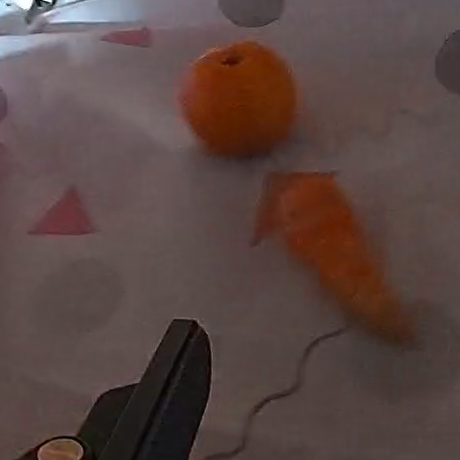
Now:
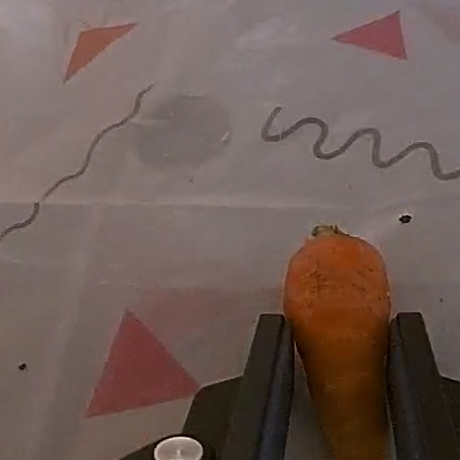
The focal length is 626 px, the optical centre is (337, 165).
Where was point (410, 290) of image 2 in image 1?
out of view
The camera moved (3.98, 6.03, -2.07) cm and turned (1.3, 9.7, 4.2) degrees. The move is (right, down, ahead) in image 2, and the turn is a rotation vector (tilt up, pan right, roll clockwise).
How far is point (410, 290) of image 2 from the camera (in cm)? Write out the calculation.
In image 1: out of view, so can't triangulate
Depth ≈ 13.3 cm
